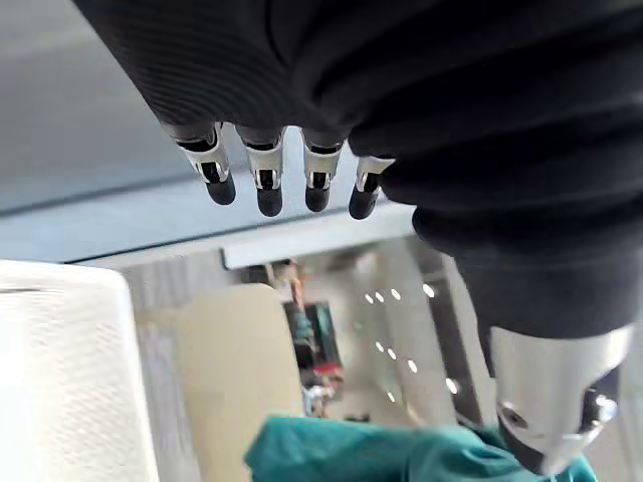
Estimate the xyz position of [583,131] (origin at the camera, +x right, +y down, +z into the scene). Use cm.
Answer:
(4.2, -2.0, 4.9)

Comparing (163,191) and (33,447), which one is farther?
(163,191)

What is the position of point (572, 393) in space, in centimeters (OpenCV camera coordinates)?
(6.2, 3.6, 7.7)

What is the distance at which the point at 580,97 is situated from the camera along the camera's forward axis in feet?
0.149

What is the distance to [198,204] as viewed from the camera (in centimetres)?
58.7

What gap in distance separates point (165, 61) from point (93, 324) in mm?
396

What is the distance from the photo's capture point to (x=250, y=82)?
72 mm

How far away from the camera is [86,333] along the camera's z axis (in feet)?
1.164

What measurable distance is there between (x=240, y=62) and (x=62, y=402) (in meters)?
0.462

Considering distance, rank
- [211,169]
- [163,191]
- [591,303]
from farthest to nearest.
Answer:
[163,191] > [211,169] > [591,303]

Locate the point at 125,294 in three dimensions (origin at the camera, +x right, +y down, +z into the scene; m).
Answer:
(-0.245, 0.052, 0.366)

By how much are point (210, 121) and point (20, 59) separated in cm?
34.6

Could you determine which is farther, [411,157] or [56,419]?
[56,419]

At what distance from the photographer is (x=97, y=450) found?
0.364 meters

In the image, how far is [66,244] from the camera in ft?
1.846

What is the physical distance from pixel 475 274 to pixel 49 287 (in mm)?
410

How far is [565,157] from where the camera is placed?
0.051 metres

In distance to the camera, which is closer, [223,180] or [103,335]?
[223,180]

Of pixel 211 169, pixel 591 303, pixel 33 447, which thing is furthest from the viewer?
pixel 33 447

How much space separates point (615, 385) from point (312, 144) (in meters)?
0.125

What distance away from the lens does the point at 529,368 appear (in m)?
0.079

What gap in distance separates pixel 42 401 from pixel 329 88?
1.529ft

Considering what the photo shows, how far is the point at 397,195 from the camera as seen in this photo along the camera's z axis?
75 mm
